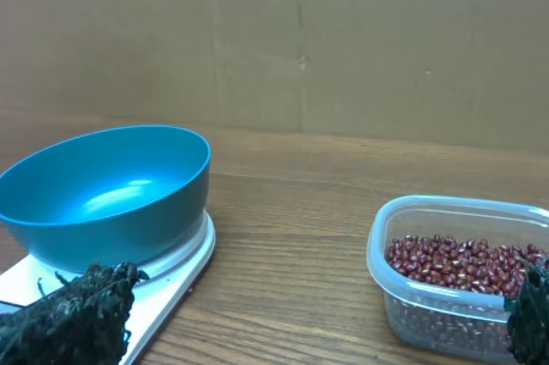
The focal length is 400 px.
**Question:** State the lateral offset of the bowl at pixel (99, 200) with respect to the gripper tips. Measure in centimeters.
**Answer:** Close to 22.9 cm to the left.

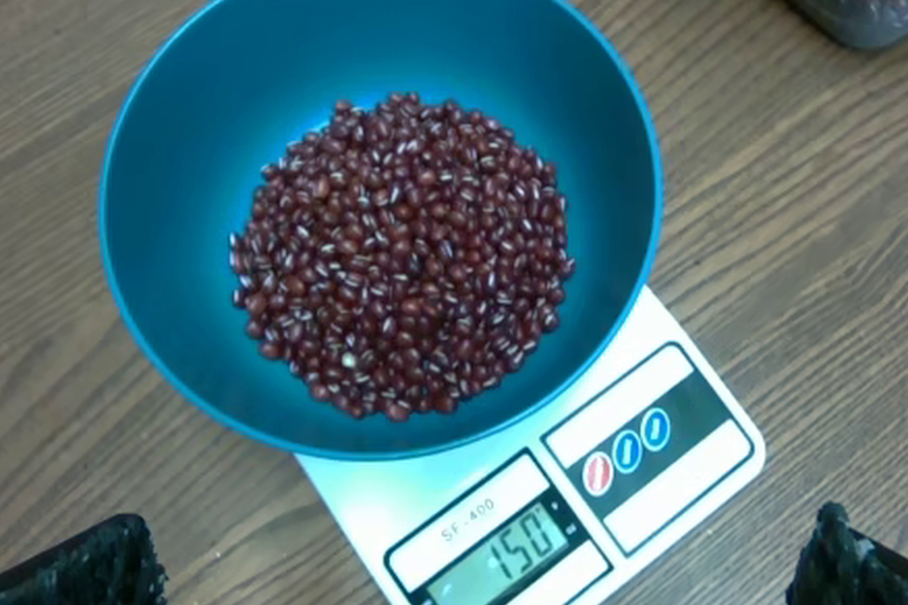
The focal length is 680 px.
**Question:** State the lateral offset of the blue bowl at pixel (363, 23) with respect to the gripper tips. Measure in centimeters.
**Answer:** Close to 4.5 cm to the left.

